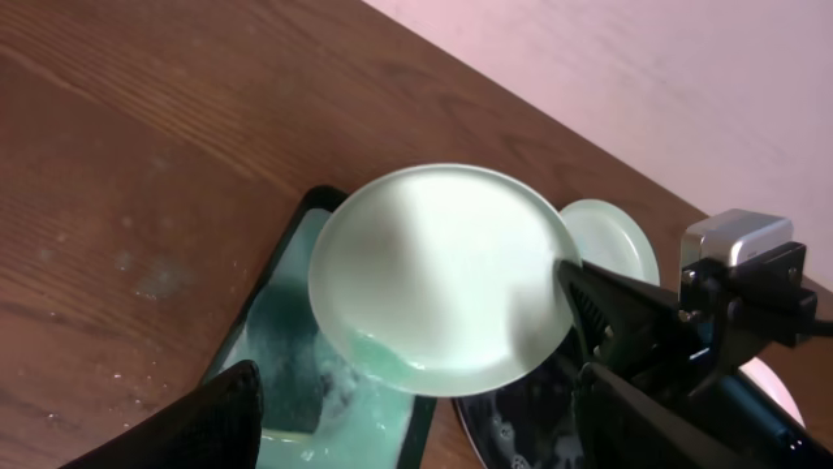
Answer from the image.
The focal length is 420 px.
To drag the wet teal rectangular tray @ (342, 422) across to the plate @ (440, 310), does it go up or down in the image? Up.
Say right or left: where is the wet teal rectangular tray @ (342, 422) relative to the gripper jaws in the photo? Left.
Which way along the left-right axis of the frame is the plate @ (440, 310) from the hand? Right.
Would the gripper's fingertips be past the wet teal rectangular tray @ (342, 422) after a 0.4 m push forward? Yes.
